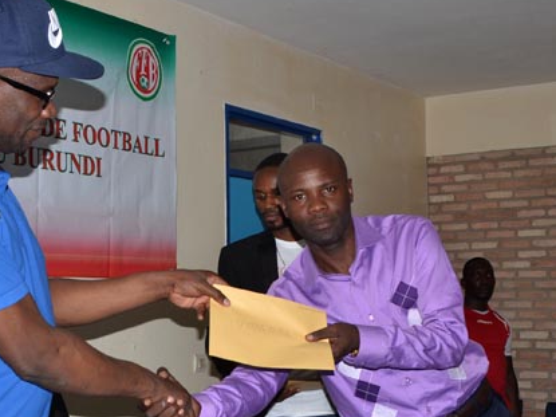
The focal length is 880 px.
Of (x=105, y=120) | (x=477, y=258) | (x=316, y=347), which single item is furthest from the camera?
(x=477, y=258)

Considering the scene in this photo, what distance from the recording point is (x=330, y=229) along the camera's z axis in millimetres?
2759

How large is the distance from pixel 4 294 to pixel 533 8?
15.4 ft

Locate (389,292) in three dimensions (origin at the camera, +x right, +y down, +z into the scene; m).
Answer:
(0.35, 0.27, 2.80)

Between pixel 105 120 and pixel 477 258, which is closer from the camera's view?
pixel 105 120

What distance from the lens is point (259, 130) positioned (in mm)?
6220

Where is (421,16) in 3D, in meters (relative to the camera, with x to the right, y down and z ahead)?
(0.91, -1.22, 5.75)

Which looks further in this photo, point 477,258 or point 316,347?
point 477,258

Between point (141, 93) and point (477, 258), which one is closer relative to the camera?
point (141, 93)

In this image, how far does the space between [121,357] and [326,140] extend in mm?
2821

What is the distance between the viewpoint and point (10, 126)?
6.47ft

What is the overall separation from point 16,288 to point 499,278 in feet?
21.9

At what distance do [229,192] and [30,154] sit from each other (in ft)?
5.84

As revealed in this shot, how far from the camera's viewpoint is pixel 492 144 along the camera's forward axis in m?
8.14

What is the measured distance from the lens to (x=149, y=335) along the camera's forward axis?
4.71 metres

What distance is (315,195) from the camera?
8.97 feet

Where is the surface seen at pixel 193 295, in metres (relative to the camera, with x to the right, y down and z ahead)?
(-0.25, 0.26, 2.64)

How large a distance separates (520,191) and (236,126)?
120 inches

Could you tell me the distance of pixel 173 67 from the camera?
16.5 ft

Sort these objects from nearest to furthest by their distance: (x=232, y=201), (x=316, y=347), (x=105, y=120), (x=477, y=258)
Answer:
(x=316, y=347) < (x=105, y=120) < (x=232, y=201) < (x=477, y=258)

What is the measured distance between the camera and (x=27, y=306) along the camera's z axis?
5.92 ft

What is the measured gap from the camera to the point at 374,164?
7.39 meters

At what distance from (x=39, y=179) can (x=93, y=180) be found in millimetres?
373
